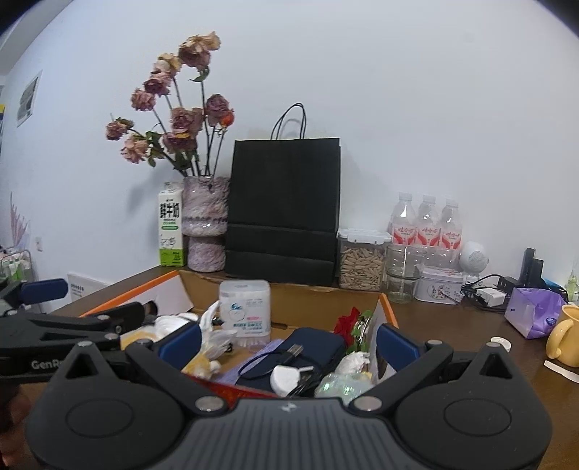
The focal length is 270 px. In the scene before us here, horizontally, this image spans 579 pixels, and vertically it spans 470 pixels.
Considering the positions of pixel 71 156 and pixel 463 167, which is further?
pixel 71 156

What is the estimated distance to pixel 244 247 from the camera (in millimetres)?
629

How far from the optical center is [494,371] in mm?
67

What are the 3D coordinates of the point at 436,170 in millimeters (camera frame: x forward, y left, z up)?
(585, -372, 231)

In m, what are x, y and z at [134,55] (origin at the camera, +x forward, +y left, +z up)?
(0.693, 0.623, 0.821)

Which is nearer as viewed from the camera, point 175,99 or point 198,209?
point 198,209

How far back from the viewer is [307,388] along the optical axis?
0.663 ft

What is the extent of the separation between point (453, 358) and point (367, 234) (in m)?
0.509

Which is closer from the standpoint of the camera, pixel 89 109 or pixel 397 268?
pixel 397 268

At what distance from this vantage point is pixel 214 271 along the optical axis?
68.1 cm

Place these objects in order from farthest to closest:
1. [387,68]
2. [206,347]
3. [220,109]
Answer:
1. [387,68]
2. [220,109]
3. [206,347]

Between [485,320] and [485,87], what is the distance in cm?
62.7

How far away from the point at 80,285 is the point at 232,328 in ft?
3.755

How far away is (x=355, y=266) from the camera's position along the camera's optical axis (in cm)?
58.1

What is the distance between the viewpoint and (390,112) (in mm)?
579

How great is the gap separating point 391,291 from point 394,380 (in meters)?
0.523

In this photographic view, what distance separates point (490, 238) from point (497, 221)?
5.2cm

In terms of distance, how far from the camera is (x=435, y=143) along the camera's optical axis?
569 millimetres

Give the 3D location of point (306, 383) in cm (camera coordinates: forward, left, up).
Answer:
(20.4, -1.3, -10.0)

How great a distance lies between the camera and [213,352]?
267 mm

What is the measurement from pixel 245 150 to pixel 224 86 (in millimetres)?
281

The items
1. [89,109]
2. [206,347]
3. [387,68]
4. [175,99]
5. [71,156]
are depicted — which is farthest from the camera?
[71,156]

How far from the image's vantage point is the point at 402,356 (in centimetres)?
10.4
